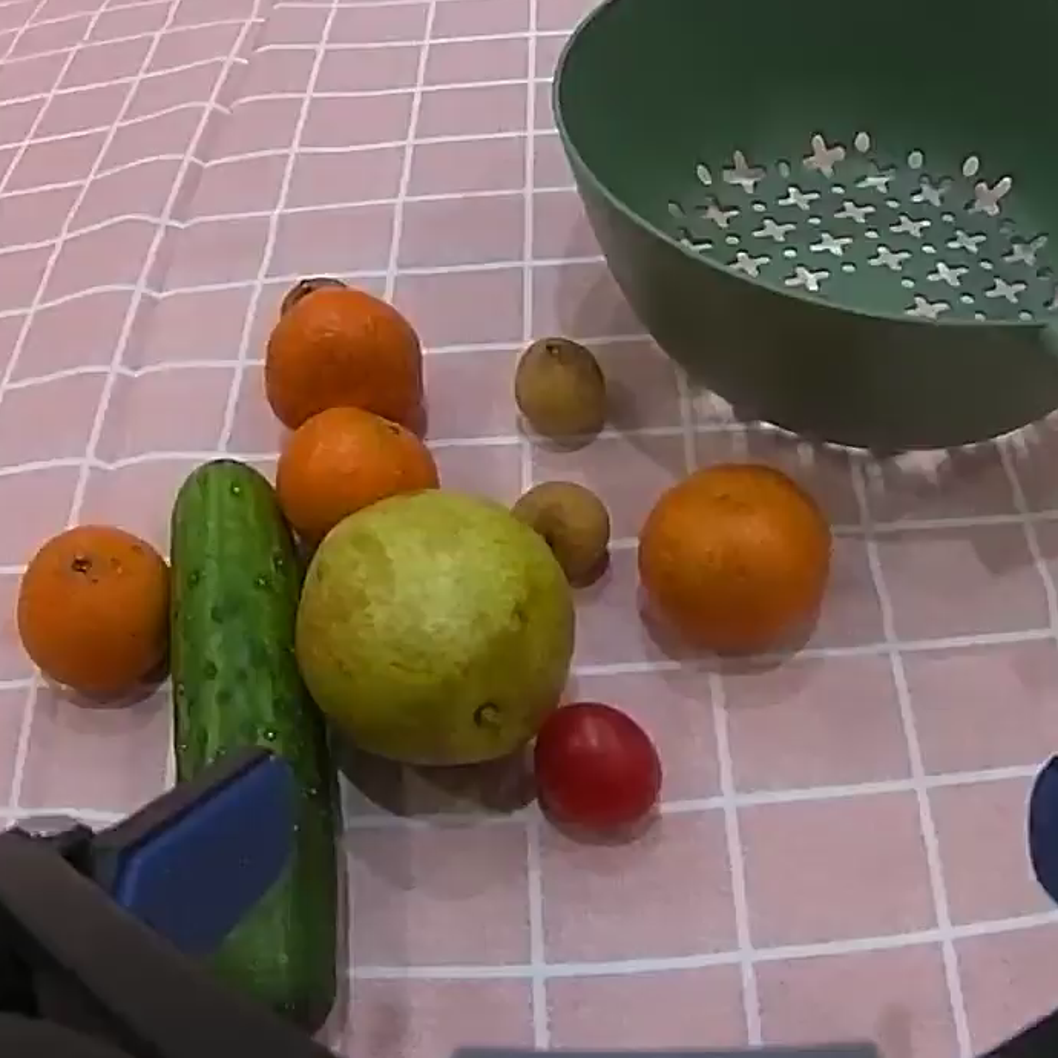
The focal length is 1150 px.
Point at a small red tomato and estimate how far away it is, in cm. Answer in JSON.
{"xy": [597, 762], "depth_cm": 25.1}
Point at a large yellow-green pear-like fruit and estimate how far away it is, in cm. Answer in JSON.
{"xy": [436, 626], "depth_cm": 23.0}
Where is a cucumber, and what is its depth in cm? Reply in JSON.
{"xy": [244, 667], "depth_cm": 25.0}
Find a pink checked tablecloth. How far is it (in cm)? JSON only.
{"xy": [66, 103], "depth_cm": 46.1}
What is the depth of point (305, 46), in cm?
47.5
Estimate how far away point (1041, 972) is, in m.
0.242
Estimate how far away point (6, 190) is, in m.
0.423
